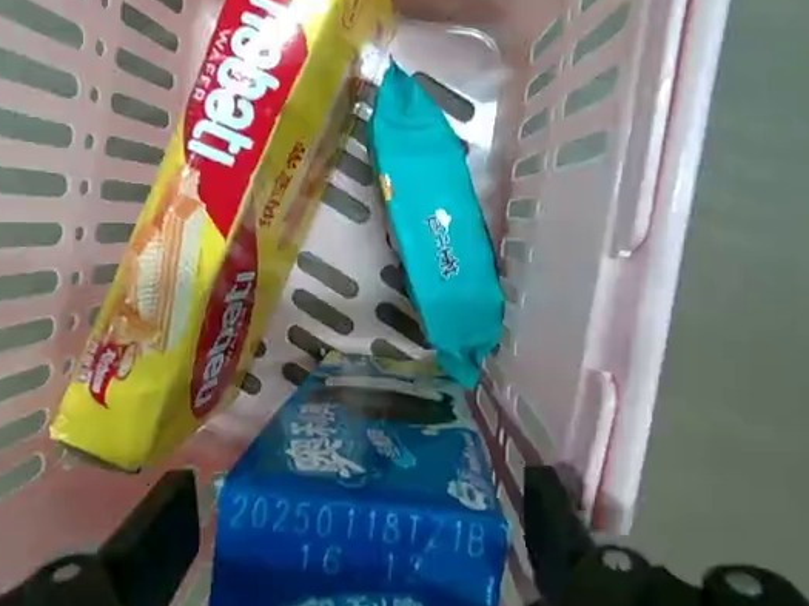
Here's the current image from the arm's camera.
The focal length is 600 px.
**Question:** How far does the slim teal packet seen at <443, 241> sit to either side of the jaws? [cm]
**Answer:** 2.6 centimeters to the right.

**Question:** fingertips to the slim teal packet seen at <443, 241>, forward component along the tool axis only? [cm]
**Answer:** 9.3 centimeters.

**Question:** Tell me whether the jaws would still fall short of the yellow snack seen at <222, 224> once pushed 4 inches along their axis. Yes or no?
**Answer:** No.

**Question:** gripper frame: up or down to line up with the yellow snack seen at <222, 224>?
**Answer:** Up.

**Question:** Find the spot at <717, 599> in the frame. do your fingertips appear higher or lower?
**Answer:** Higher.

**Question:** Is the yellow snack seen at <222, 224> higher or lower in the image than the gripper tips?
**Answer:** Higher.

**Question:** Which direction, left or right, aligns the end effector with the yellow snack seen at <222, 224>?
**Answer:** Left.

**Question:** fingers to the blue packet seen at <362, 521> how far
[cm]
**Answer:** 4.0 centimeters.

